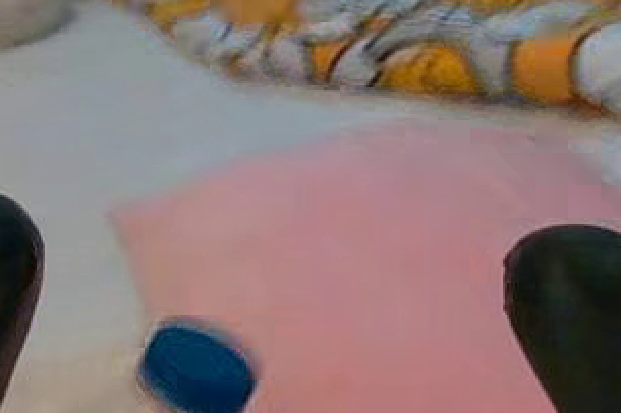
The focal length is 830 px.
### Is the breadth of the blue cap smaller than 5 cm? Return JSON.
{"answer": true}

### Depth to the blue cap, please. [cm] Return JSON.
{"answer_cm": 20.1}

